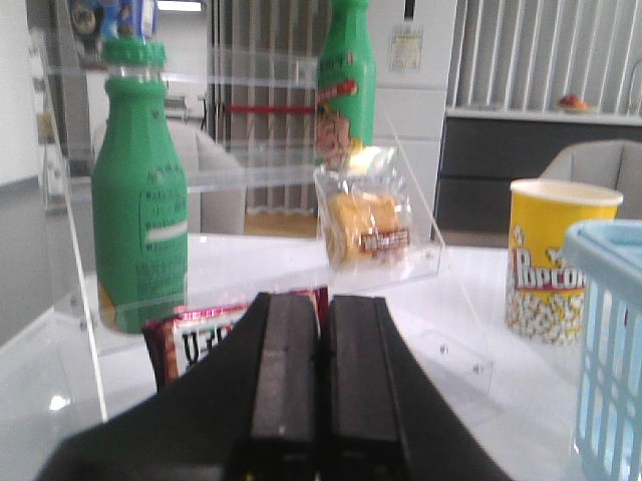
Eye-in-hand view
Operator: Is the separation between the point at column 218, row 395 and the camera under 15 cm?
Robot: yes
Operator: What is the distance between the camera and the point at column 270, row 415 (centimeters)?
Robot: Maybe 7.2 cm.
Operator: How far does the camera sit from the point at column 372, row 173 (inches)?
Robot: Around 20.6 in.
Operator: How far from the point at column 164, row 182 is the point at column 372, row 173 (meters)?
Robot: ~0.245 m
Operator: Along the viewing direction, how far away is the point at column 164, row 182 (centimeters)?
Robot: The point at column 164, row 182 sits about 34.5 cm away.
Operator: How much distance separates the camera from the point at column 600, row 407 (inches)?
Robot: The depth is 14.1 in.
